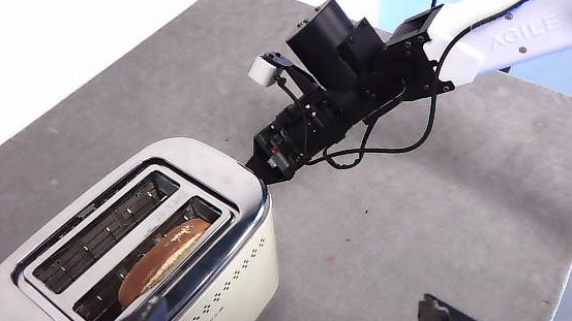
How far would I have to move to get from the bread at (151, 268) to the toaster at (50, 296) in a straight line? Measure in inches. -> About 3.2 inches
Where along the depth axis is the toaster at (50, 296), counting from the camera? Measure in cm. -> About 37.9 centimeters
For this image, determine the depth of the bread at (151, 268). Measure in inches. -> About 15.4 inches
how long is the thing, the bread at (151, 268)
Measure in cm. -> About 9.9 centimeters
